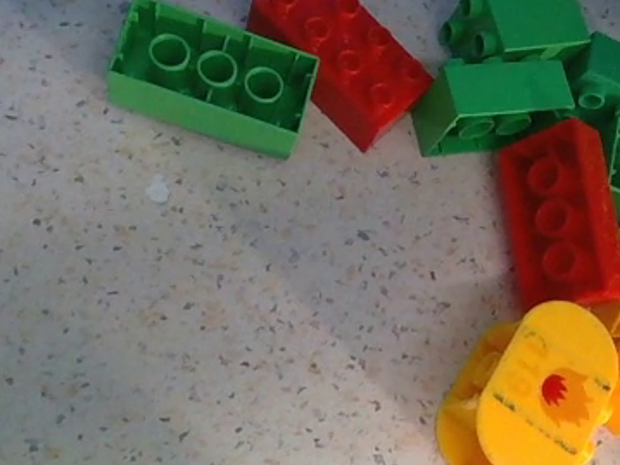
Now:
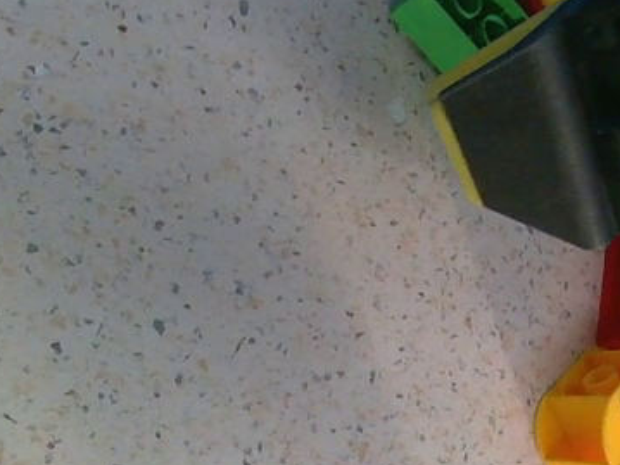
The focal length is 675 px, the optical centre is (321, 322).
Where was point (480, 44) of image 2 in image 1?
[202, 92]
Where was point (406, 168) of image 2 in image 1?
[186, 243]
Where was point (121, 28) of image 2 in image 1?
out of view
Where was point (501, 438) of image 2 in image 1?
out of view
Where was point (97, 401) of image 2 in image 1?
out of view
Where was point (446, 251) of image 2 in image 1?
[262, 306]
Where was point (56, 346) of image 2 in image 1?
out of view
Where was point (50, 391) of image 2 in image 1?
out of view
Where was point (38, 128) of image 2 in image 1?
out of view
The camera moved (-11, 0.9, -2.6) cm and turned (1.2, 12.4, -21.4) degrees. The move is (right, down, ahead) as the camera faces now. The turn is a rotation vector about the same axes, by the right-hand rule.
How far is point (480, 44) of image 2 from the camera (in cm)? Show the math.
In image 1: (202, 92)
Lens distortion: small
Without the rotation = (202, 92) rotated by (-1.2, -12.4, 21.4) degrees = (145, 40)
Disparity in x = 145 - 480 = -335 px
Pixels from centre = 145 - 321 = -176 px
Depth = (focal length × move right - pixels from centre × move ahead) / disparity = (675 × (-11) - (-176) × (-2.6)) / (-335) = (-7425 - 457.6) / (-335) = -7882.6 / (-335) = 23.5 cm
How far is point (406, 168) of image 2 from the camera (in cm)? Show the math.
In image 1: (186, 243)
Lens distortion: small
Without the rotation = (186, 243) rotated by (-1.2, -12.4, 21.4) degrees = (68, 178)
Disparity in x = 68 - 406 = -338 px
Pixels from centre = 68 - 321 = -253 px
Depth = (focal length × move right - pixels from centre × move ahead) / disparity = (675 × (-11) - (-253) × (-2.6)) / (-338) = (-7425 - 657.8) / (-338) = -8082.8 / (-338) = 23.9 cm
